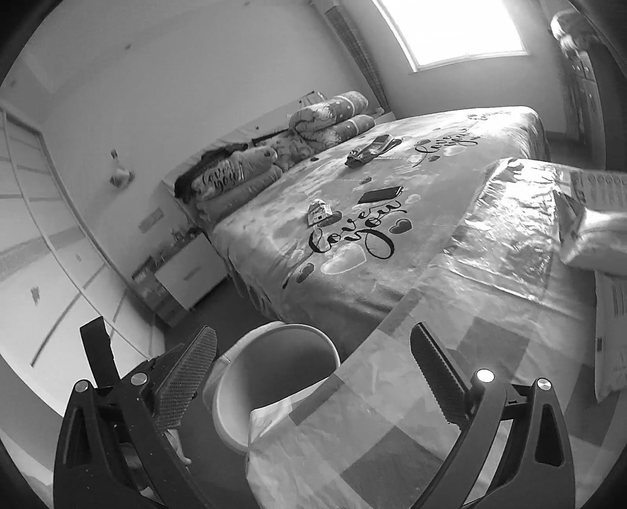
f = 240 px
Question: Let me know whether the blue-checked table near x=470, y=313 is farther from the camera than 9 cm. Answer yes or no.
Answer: Yes

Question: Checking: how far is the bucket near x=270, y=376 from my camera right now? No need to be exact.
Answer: 41 cm

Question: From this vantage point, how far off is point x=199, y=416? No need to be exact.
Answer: 93 cm

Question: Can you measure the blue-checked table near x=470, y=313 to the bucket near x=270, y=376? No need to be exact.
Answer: 37 cm

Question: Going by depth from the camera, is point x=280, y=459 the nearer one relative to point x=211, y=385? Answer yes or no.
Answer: Yes

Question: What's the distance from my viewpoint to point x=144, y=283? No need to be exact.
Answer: 157 cm

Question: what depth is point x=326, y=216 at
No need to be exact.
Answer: 75 cm

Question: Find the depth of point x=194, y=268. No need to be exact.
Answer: 168 cm

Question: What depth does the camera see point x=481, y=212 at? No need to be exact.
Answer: 25 cm

